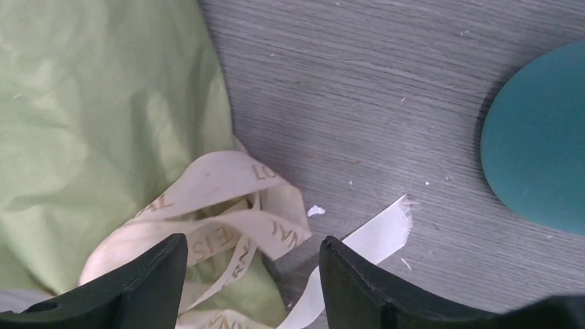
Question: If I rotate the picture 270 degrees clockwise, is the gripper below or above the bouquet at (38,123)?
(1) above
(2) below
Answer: (1) above

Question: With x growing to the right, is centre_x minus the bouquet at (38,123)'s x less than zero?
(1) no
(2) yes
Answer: (1) no

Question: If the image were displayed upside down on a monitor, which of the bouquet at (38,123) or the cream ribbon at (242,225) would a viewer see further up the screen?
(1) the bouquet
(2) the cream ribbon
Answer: (2) the cream ribbon

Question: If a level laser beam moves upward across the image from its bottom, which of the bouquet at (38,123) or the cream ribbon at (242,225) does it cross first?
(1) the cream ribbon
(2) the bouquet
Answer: (1) the cream ribbon

